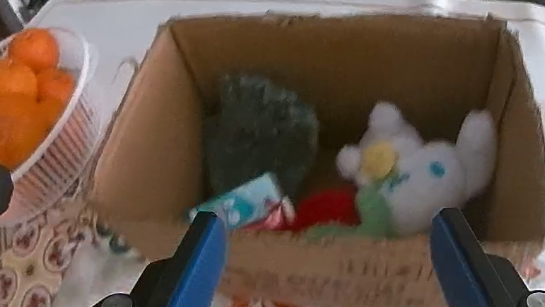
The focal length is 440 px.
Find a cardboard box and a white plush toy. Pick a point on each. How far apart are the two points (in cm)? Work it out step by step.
Cardboard box: pixel (439, 67), depth ~ 28.5 cm
White plush toy: pixel (419, 179), depth ~ 27.7 cm
Difference in the image plane ~ 7.5 cm
Depth difference = 28.5 - 27.7 = 0.8 cm
Total distance = sqrt(difference in the image plane**2 + depth difference**2) = sqrt(7.5**2 + 0.8**2) = 7.5 cm
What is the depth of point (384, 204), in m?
0.278
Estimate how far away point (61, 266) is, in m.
0.333
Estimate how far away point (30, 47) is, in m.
0.419
